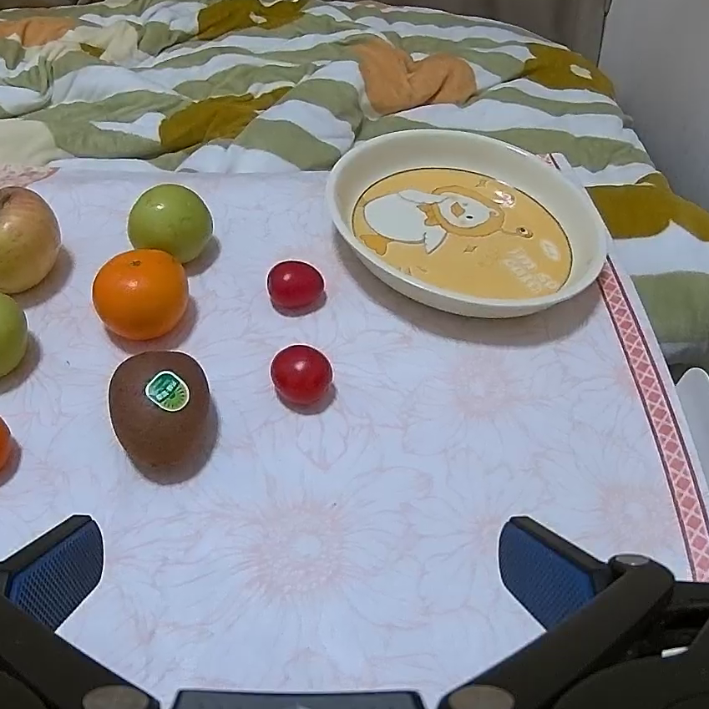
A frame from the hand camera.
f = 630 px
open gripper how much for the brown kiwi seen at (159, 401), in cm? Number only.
5.1
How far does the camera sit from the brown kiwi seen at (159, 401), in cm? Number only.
29.9
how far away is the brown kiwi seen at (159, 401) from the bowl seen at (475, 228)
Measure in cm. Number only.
26.7
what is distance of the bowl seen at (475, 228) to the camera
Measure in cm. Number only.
43.4
